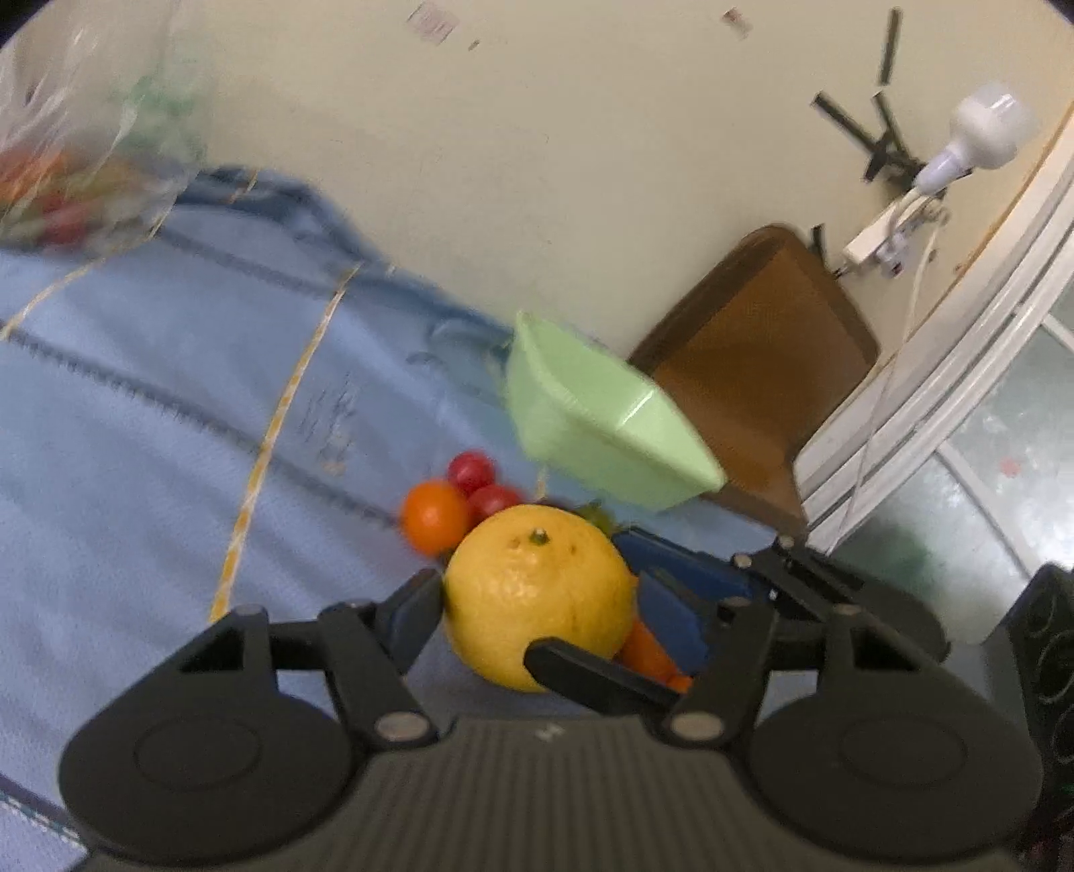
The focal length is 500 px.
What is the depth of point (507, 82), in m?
0.302
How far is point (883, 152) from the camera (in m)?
0.389
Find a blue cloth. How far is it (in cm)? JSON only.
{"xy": [143, 379], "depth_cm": 15.7}
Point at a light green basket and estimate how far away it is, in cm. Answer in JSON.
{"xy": [587, 416], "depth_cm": 29.0}
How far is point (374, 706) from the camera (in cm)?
6.2
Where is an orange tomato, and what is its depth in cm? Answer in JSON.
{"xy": [434, 516], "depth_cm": 19.7}
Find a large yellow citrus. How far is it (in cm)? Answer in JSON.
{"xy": [535, 570], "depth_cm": 14.0}
